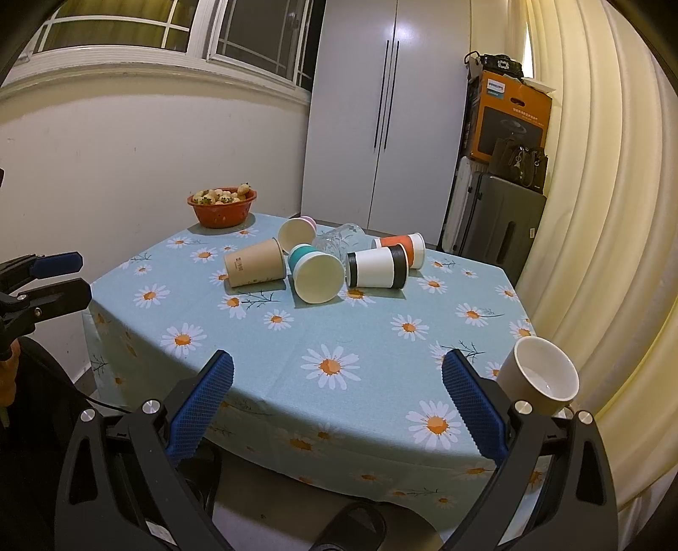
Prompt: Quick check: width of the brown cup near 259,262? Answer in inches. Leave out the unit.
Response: 2.2

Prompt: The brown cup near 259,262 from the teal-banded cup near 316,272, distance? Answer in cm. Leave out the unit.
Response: 9.0

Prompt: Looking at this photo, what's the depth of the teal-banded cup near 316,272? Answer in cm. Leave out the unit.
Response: 35.8

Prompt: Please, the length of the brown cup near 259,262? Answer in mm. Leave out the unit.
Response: 88

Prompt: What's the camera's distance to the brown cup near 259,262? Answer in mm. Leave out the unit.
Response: 375

